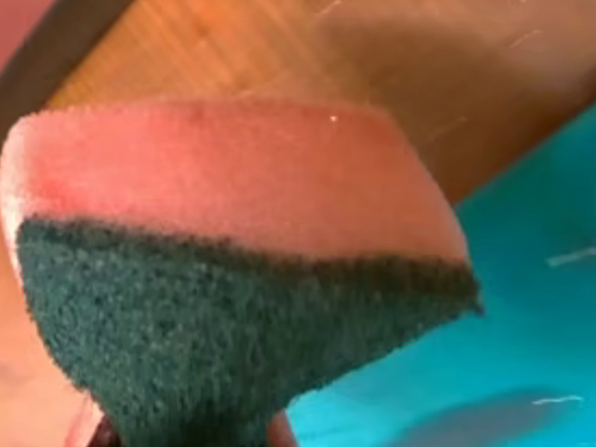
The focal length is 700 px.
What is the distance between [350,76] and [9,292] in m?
0.14

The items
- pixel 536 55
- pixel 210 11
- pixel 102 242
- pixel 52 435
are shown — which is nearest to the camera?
pixel 102 242

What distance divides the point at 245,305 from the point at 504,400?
138 mm

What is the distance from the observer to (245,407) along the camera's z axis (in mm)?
70

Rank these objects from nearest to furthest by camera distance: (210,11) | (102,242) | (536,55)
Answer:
(102,242)
(536,55)
(210,11)

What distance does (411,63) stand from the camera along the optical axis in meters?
0.19

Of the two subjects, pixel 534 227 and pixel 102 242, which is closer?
pixel 102 242

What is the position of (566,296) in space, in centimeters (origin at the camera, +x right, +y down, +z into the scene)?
(6.1, 1.7, 18.0)

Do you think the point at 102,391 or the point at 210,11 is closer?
the point at 102,391

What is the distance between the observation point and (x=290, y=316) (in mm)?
67

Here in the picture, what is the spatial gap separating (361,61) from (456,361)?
0.265 ft

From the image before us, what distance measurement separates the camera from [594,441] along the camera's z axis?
18.3 centimetres

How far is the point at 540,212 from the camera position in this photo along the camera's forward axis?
7.01 inches

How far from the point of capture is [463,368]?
0.19 meters

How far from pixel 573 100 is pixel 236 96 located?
0.09 m

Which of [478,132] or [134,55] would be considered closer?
[478,132]

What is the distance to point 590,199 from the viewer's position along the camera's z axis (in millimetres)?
174

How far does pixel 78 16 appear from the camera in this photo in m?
0.18

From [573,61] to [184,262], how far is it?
139mm

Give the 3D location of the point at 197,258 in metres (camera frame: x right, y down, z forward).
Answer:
(-0.009, 0.003, 0.063)

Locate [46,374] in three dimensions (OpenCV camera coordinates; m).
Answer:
(-0.089, 0.054, 0.239)

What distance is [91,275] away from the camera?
2.48 inches
